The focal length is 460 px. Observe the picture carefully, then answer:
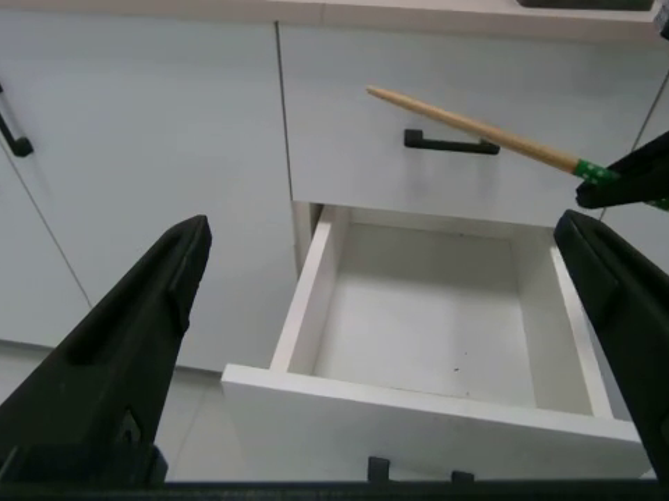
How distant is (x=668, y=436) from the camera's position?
0.082 metres

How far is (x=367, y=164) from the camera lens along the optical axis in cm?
53.7

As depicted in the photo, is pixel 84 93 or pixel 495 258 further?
pixel 495 258

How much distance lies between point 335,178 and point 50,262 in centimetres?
51.2

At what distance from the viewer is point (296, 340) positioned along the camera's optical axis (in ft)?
1.584

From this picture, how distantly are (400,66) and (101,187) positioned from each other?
0.433 m

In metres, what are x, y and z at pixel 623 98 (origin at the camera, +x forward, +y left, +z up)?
(0.440, -0.286, 0.151)

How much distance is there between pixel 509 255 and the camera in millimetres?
758

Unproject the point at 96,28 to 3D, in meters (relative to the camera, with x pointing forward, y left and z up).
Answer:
(0.492, 0.249, 0.233)

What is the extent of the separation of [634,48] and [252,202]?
17.57 inches

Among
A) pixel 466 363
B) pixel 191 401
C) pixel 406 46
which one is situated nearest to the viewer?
pixel 406 46

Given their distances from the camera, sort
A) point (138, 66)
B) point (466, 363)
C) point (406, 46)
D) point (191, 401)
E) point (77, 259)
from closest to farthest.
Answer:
1. point (406, 46)
2. point (138, 66)
3. point (466, 363)
4. point (77, 259)
5. point (191, 401)

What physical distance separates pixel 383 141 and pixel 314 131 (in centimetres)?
8.0

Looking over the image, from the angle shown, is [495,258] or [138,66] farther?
[495,258]

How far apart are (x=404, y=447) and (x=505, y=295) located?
1.204 ft

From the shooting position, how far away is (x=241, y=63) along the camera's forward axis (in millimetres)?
487

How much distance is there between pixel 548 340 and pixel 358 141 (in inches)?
13.29

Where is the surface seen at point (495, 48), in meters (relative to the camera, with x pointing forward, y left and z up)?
(0.432, -0.154, 0.194)

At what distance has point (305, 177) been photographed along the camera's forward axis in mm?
564

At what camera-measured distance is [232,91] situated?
509 mm

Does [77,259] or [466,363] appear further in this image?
[77,259]

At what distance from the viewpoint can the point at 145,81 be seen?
52.1 centimetres

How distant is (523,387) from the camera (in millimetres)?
580
